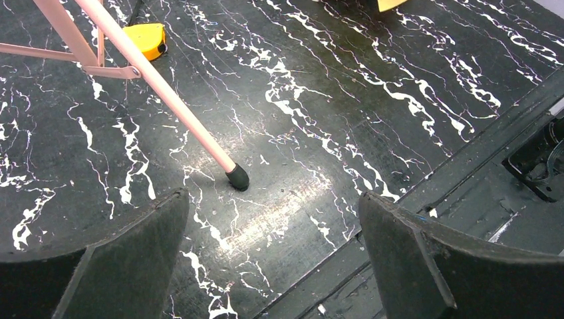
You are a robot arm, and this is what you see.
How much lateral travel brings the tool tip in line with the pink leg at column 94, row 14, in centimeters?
13.6 cm left, more or less.
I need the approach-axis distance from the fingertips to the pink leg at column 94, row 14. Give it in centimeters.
Approximately 14.3 cm.
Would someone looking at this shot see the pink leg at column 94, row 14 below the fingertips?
No.
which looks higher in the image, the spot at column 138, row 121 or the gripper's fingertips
The spot at column 138, row 121 is higher in the image.
